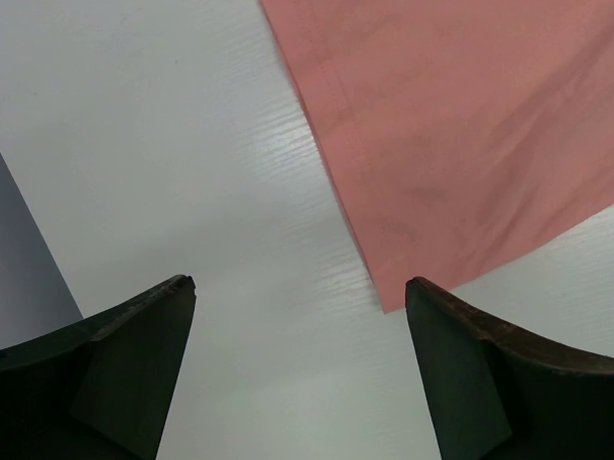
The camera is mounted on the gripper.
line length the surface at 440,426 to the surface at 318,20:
219mm.
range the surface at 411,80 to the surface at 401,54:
15mm.
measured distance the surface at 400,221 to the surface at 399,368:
104mm.
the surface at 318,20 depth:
232mm.
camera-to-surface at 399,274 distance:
255mm.
